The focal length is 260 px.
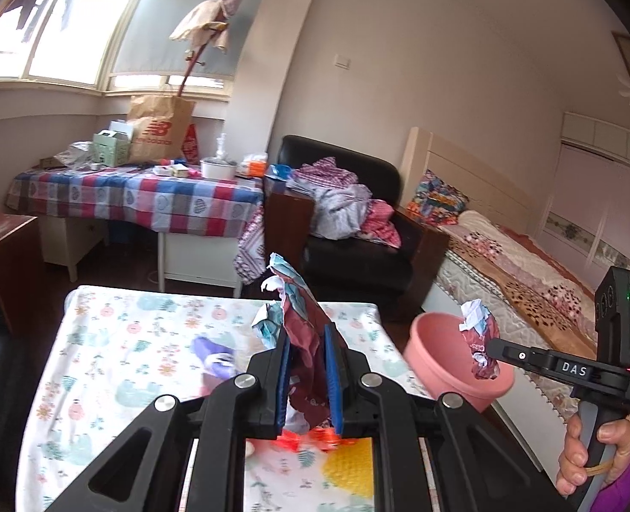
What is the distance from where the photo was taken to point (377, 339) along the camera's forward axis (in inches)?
16.26

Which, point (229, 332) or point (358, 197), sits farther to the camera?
point (358, 197)

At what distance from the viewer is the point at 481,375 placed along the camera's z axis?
0.19 m

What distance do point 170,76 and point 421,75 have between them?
5.768 feet

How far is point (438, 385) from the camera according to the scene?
1.047 ft

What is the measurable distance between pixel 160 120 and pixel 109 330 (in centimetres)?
117.1

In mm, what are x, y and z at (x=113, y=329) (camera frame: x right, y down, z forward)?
(-273, 96, 269)

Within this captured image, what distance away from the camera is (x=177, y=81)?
1278 millimetres

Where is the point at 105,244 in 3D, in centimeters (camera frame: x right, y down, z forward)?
(-128.2, -8.2, 123.5)

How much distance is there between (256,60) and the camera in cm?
119.8

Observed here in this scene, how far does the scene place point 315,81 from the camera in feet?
4.61

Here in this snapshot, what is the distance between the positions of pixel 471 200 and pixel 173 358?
86.14 inches

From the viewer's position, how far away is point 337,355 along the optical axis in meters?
0.09

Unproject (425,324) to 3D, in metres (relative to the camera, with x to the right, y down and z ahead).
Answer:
(0.211, 0.129, 0.459)

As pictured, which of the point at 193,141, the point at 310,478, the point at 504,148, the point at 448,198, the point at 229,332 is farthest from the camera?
the point at 504,148

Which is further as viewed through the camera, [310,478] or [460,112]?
[460,112]

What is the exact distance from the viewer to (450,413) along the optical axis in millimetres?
57

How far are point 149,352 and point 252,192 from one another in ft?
2.60

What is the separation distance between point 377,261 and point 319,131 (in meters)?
0.93

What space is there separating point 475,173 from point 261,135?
163.1 centimetres

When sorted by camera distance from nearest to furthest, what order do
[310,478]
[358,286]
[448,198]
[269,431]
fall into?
[269,431], [310,478], [358,286], [448,198]

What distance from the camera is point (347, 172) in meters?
1.46

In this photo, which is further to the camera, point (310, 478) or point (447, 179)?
point (447, 179)
